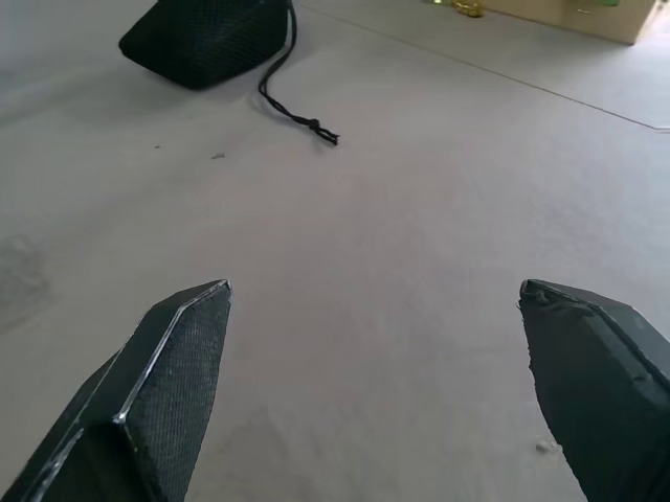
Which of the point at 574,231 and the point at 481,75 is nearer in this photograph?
the point at 574,231

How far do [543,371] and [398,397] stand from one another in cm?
6.8

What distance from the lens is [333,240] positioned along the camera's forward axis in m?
0.20

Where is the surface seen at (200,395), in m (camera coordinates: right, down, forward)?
(-0.025, 0.028, 0.080)

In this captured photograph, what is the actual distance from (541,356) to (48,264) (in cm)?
20.4

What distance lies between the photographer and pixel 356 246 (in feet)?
0.64

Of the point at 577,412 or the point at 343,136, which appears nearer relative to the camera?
the point at 577,412

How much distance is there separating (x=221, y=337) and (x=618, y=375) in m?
0.08

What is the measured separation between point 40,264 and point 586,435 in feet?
0.71

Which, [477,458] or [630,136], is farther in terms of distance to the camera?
[630,136]

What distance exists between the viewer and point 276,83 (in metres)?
0.30

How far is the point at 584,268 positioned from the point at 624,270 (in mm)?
17

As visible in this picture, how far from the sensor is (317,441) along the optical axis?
0.14 m

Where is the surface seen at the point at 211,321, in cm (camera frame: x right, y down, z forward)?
(-2.5, 1.5, 8.7)

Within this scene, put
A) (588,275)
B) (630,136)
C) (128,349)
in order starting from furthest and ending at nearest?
(630,136) > (588,275) > (128,349)

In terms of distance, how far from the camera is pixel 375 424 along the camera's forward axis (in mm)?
140

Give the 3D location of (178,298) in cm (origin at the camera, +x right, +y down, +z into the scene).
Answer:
(-3.0, 0.9, 8.2)

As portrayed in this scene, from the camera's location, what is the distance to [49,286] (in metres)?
0.18

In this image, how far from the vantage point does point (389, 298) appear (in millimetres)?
174

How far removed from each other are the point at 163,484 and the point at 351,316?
110 millimetres

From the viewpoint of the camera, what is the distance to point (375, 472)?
0.13 meters

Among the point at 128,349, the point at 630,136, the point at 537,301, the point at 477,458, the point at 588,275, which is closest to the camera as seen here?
the point at 128,349

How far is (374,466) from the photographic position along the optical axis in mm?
131
